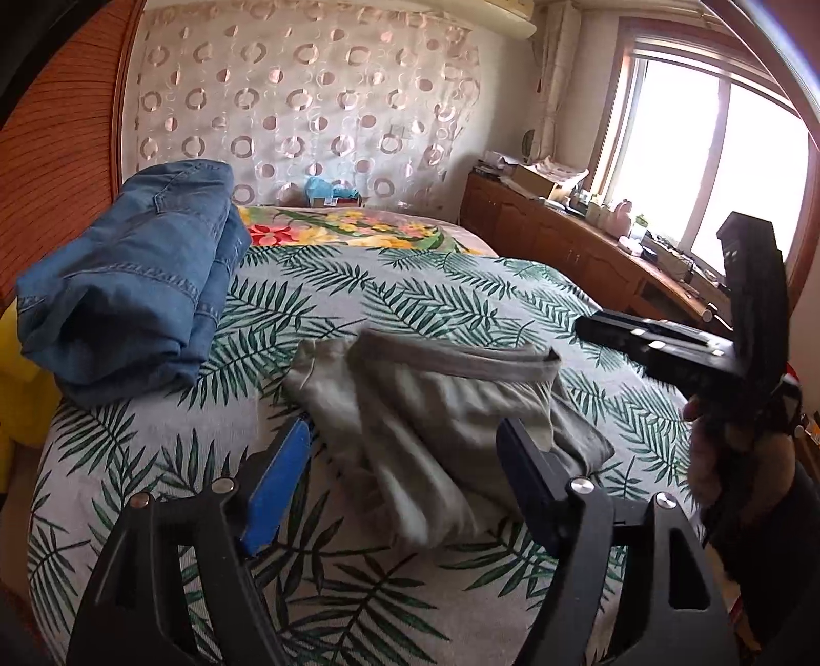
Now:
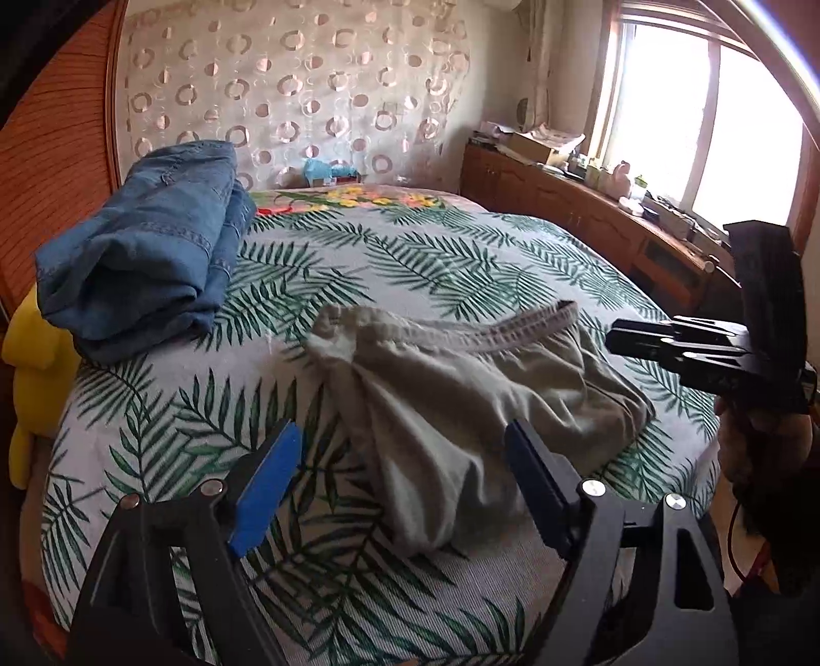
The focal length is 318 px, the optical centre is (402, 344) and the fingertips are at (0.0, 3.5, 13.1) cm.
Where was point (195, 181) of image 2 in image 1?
[186, 212]
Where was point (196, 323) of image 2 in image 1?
[179, 376]
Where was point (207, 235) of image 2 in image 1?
[194, 280]
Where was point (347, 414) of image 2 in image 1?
[335, 491]
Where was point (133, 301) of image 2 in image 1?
[114, 348]
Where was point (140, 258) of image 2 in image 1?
[120, 306]
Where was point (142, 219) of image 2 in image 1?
[126, 257]
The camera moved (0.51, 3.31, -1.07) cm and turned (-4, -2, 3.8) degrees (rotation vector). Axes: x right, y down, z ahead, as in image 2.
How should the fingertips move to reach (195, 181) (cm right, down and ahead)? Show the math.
In image 1: (186, 212)
Lens distortion: too large to triangulate
Depth by eye ≈ 20.7 cm
Right of the camera ≈ -18.2 cm
Down from the camera ≈ -14.4 cm
Offset = (right, down, depth) - fingertips = (-18.2, -14.4, 20.7) - (0.0, 3.5, 13.1) = (-18.2, -17.9, 7.6) cm
Between the fingers? no
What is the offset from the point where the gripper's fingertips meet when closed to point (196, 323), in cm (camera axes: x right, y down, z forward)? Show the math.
In image 1: (179, 376)
Lens distortion: too large to triangulate
Depth by eye ≈ 19.1 cm
Right of the camera ≈ -14.6 cm
Down from the camera ≈ -1.5 cm
Offset = (right, down, depth) - fingertips = (-14.6, -1.5, 19.1) - (0.0, 3.5, 13.1) = (-14.6, -5.0, 6.0) cm
Between the fingers? no
